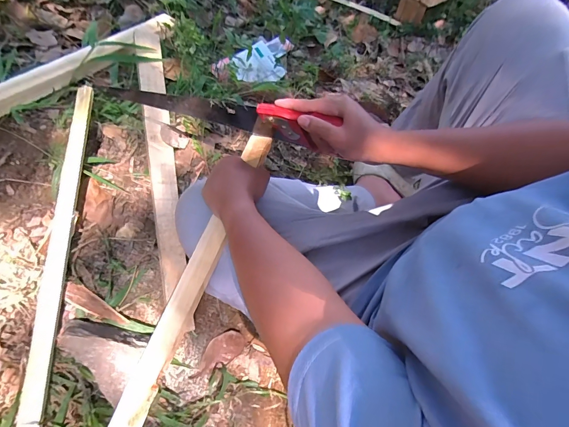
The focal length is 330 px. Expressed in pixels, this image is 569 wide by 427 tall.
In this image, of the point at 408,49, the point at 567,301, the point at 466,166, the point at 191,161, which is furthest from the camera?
the point at 408,49

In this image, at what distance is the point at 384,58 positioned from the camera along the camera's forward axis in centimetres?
118.4

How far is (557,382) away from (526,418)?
0.022 metres

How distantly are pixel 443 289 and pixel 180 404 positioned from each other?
58.9 centimetres

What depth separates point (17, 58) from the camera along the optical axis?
0.736 meters

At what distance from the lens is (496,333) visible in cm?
18.0

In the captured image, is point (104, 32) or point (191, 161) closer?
point (191, 161)

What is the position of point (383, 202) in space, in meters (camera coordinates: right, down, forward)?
(0.247, -0.029, 0.830)

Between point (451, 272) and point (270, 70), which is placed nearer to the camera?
point (451, 272)

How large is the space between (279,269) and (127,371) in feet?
1.211

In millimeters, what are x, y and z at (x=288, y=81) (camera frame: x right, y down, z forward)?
(12, -424, 1066)

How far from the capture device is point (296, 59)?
1186 mm

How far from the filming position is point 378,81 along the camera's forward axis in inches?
46.61

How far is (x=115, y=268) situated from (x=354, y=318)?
0.482 metres

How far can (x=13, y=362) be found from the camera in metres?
0.544

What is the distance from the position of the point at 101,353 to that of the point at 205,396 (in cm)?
22.8

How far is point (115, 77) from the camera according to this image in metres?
0.774

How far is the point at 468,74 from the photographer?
1.698 feet

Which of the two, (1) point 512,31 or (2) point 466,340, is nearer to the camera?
(2) point 466,340

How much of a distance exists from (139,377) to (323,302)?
0.315m

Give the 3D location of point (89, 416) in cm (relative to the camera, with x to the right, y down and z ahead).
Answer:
(-32.5, 33.9, 55.3)

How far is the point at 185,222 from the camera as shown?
0.597m

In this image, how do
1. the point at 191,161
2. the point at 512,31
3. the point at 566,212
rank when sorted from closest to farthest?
the point at 566,212
the point at 512,31
the point at 191,161
